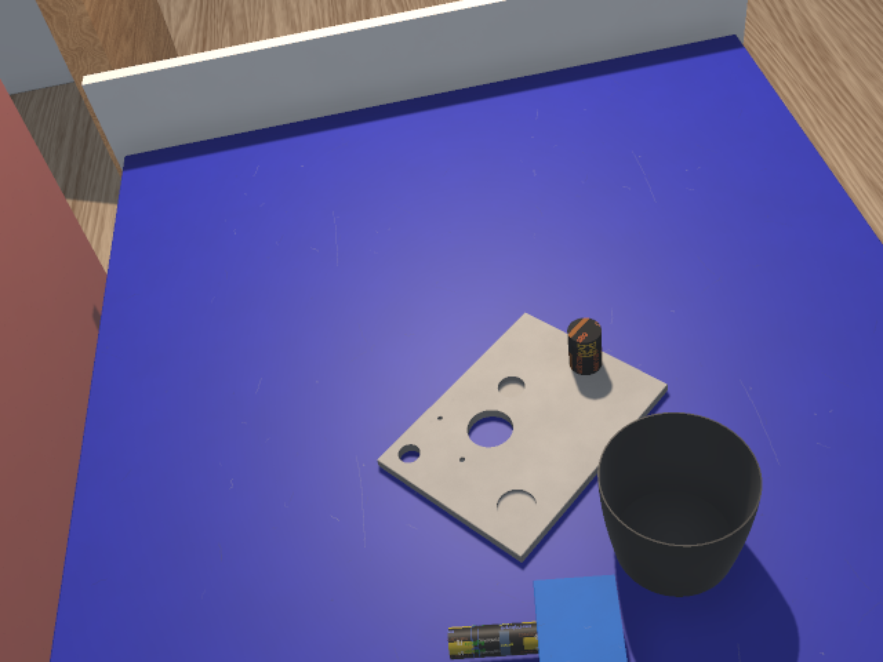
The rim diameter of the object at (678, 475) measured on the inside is 4 inches.
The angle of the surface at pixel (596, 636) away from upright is 90 deg.
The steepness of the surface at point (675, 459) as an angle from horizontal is 82 deg.
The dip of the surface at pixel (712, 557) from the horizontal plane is 85 deg.
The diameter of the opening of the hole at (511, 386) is 1 inch.
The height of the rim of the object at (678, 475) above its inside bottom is 4 inches.
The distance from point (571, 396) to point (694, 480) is 5 inches.
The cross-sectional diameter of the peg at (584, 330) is 1 inch.
